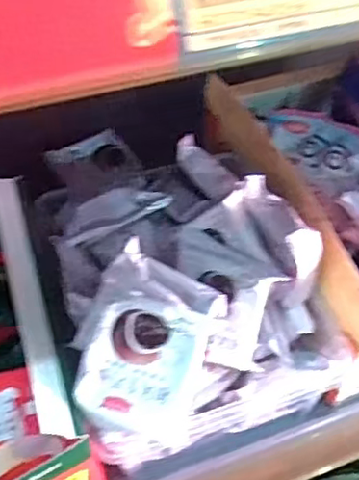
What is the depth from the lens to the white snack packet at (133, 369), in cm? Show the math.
Edge pixels: (165, 264), (109, 430)
Physical size across the view ≈ 9.6 cm
Apparent size = √((165 - 109)² + (430 - 264)²) = 175 px
Focal length ≈ 620 px
Distance = focal length × physical size / apparent size = 620 × 9.6 / 175 = 34.0 cm
